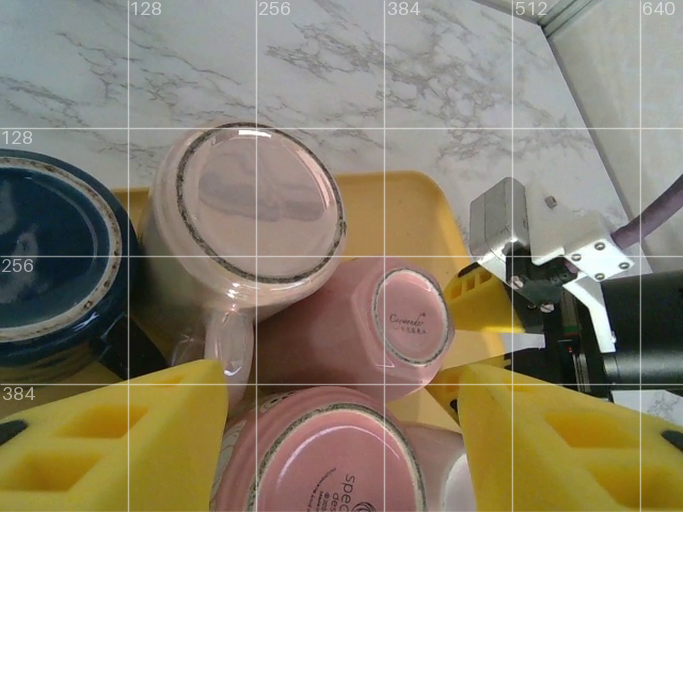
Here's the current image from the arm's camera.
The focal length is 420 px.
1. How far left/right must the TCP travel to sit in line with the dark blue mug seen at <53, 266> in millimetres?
left 108
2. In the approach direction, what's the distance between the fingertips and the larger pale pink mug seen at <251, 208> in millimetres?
87
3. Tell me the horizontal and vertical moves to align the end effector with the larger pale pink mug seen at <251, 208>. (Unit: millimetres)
left 38 / up 6
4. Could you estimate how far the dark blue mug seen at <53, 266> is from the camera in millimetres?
154
